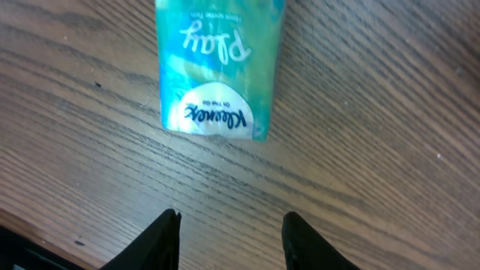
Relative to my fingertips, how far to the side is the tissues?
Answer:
Left by 0.8 cm
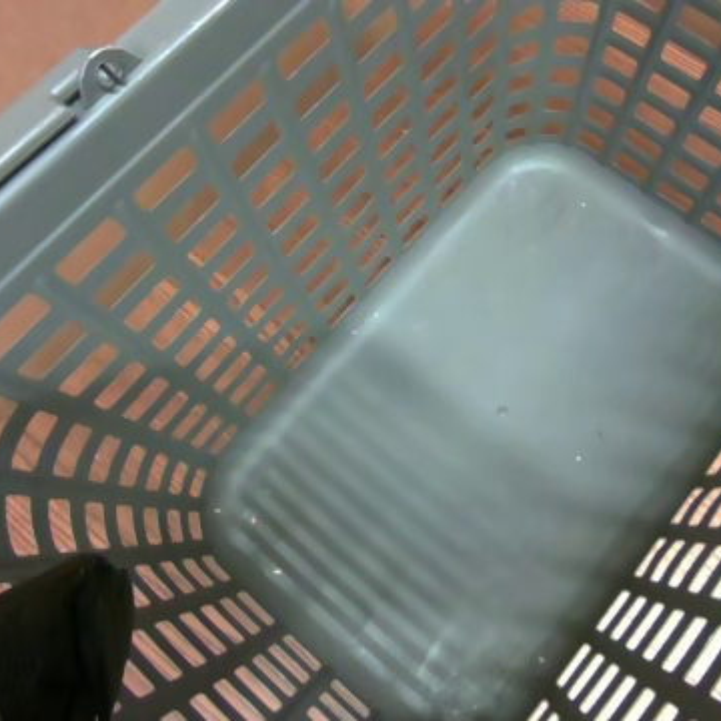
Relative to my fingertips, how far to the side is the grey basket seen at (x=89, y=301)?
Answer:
Left by 11.0 cm
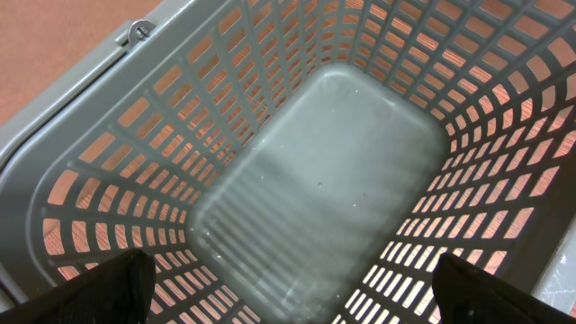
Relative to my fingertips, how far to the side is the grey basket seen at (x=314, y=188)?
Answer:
Right by 3.5 cm
